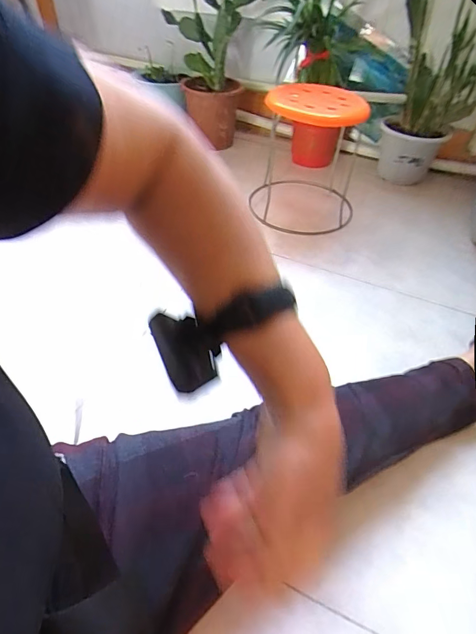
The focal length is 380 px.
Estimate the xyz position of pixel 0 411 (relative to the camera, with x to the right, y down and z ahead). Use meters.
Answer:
(-0.098, 0.039, 0.159)

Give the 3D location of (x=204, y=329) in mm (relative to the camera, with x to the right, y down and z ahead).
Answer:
(-23, 9, 270)

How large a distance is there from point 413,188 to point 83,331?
43.00 inches

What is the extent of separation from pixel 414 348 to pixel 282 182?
679mm

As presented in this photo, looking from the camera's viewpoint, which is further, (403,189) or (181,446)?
(403,189)

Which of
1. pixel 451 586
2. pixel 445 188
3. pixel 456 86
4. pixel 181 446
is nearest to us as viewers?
pixel 181 446

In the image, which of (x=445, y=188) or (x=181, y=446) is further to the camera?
(x=445, y=188)

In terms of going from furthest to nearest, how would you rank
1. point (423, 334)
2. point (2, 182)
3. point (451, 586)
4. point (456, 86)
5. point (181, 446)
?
point (456, 86)
point (423, 334)
point (451, 586)
point (181, 446)
point (2, 182)

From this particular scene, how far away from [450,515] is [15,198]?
60.4 centimetres

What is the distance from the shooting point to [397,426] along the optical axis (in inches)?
19.60

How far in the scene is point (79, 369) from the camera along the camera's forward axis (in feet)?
1.860

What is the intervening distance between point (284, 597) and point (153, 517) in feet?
0.669

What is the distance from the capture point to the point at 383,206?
1128 mm

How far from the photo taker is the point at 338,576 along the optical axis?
17.87 inches

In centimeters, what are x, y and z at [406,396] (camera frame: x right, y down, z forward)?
(23.0, 10.9, 52.4)

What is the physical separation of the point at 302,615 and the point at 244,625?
6.6 cm

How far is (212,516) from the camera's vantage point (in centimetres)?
28.9

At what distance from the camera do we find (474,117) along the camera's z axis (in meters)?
1.109

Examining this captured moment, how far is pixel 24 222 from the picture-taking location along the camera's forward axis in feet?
0.744

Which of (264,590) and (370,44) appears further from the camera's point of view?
(370,44)

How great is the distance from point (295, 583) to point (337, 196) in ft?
3.154

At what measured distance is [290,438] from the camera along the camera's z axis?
9.68 inches

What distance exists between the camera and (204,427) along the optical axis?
17.54 inches
